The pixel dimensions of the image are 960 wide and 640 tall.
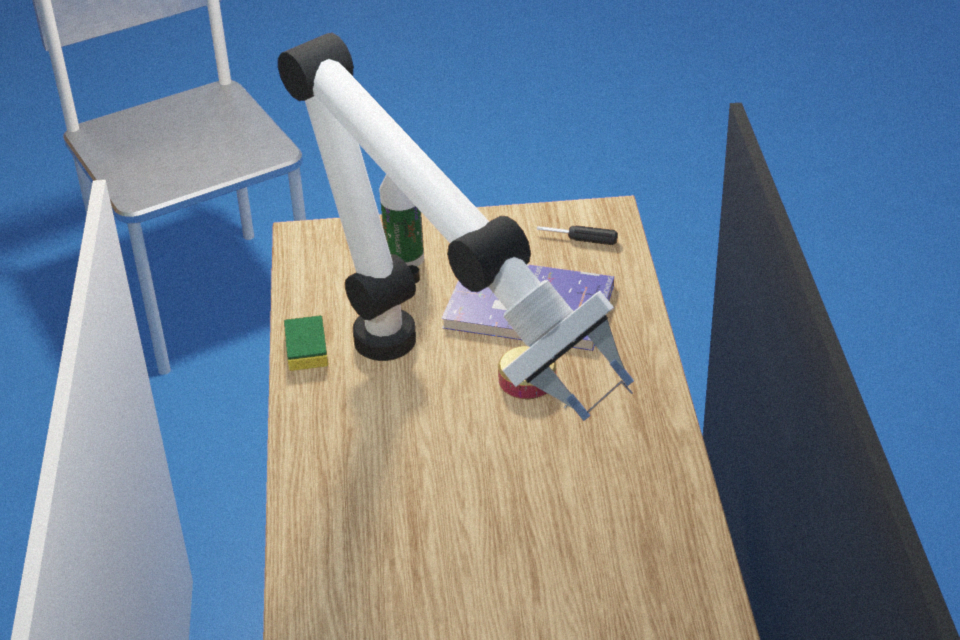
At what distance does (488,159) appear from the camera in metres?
4.33

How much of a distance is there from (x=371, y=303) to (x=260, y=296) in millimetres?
1661

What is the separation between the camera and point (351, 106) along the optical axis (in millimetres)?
2106

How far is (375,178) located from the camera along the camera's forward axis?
4.28 metres

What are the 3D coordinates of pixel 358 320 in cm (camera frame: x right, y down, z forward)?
(-18.2, 0.1, 237.9)

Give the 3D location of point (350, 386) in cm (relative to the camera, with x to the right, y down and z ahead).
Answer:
(-18.9, 9.7, 231.8)

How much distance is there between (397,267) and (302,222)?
0.38 meters

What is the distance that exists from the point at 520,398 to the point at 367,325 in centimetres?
25.8

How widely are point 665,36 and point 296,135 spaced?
1191mm

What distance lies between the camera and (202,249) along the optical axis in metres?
4.05

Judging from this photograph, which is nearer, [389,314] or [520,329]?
[520,329]

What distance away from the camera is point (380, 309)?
2.29 metres

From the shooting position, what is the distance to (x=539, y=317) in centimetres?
194.9

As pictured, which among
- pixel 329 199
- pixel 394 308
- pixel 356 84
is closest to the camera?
pixel 356 84

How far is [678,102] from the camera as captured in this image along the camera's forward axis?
14.860 feet

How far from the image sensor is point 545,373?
1982 mm

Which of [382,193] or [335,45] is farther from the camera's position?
[382,193]
